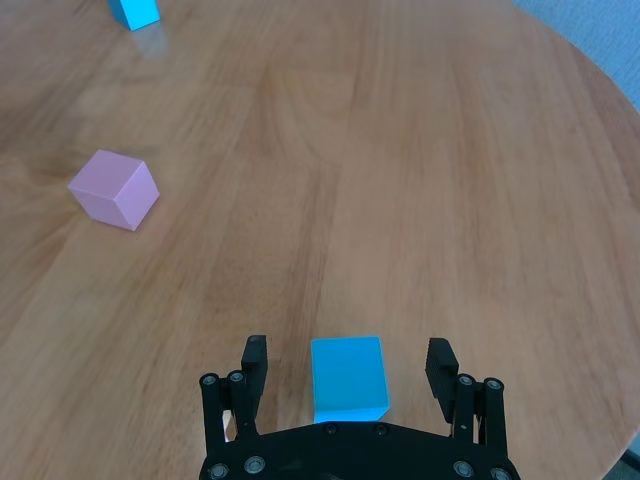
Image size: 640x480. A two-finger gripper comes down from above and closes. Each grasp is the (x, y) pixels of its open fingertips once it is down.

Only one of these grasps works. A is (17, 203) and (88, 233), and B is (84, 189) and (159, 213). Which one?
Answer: B

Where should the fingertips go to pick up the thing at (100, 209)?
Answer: [[88, 256], [143, 152]]

